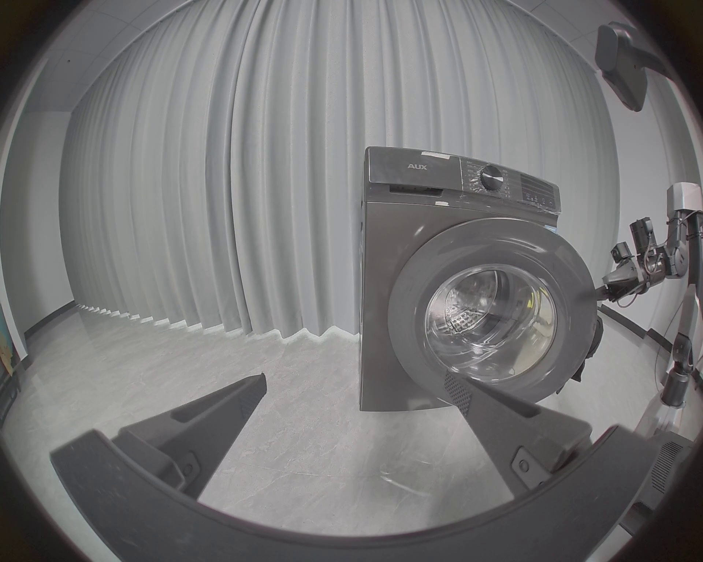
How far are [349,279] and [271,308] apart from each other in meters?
0.49

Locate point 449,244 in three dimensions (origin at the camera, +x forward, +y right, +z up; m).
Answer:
(0.387, 0.215, 0.079)

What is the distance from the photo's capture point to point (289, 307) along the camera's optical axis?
1049mm

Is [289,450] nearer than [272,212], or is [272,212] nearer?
[289,450]

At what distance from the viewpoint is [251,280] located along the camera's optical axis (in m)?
0.96

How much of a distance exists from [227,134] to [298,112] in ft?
1.19

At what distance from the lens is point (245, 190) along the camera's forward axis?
812 millimetres

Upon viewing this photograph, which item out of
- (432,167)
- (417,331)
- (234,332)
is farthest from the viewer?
(234,332)

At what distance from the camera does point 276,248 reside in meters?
0.93

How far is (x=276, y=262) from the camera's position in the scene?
94.3cm

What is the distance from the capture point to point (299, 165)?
31.35 inches

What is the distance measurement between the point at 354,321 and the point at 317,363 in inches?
12.05

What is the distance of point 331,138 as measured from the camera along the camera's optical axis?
0.78 meters

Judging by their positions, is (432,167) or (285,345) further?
(285,345)

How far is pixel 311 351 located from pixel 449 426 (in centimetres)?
72.9

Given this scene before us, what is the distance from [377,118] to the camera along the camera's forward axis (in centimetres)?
72.7

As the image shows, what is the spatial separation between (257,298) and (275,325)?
20.1cm

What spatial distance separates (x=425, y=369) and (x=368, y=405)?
260mm

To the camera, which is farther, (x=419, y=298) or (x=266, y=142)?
(x=266, y=142)

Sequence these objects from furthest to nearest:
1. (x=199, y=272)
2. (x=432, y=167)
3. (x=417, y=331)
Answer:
1. (x=199, y=272)
2. (x=417, y=331)
3. (x=432, y=167)

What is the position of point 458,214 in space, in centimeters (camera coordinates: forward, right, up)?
(38.5, 24.5, 15.0)

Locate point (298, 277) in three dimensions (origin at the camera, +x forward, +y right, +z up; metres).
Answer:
(1.010, -0.285, 0.018)

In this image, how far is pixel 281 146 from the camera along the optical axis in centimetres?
77.7
